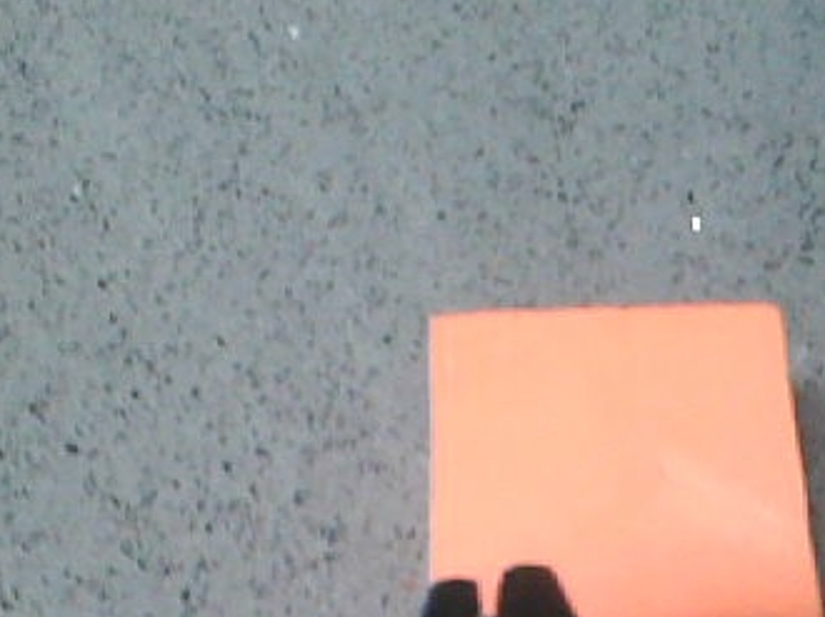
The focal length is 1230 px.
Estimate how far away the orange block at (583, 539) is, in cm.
18.6
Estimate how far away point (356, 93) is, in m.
0.320
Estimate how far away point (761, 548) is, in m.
0.186
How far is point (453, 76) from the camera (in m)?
0.322
